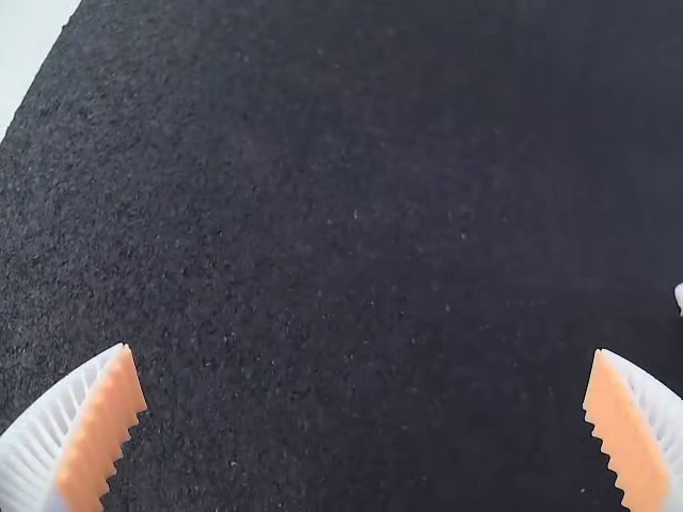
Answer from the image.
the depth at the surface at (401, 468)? 17.9 centimetres.
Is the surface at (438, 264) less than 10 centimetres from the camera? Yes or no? No.
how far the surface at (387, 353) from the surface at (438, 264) 4.0 centimetres.
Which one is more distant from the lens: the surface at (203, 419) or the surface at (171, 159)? The surface at (171, 159).
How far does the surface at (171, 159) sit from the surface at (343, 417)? 12.1 centimetres.
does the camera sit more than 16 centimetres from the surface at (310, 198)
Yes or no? Yes.
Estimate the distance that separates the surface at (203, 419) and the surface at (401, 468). 6.6 centimetres.
